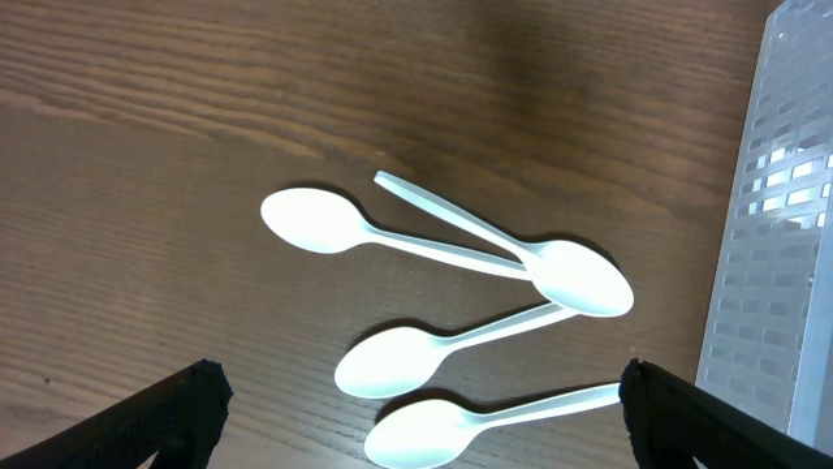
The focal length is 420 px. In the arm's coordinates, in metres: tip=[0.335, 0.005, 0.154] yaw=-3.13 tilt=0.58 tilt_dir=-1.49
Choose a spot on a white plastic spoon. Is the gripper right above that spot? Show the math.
White plastic spoon: at (310, 215)
Where the gripper would land: (428, 323)
Offset right in the picture: about -0.073 m
Offset up in the picture: about 0.064 m
Picture right, in the arm's axes = (cos(yaw), sin(yaw)) = (cos(-3.13), sin(-3.13)) = (-1.000, -0.012)
Picture up, in the arm's axes = (-sin(yaw), cos(yaw)) = (0.012, -1.000)
Move = offset right * picture right + offset up * picture up = -0.073 * (-1.000, -0.012) + 0.064 * (0.012, -1.000) = (0.074, -0.063) m
Goal = tip + move = (0.335, 0.005) + (0.074, -0.063) = (0.409, -0.058) m
Length of the move = sqrt(0.074^2 + (-0.063)^2) = 0.097 m
Lined up (within 0.02 m)? 0.097 >= 0.02, so no
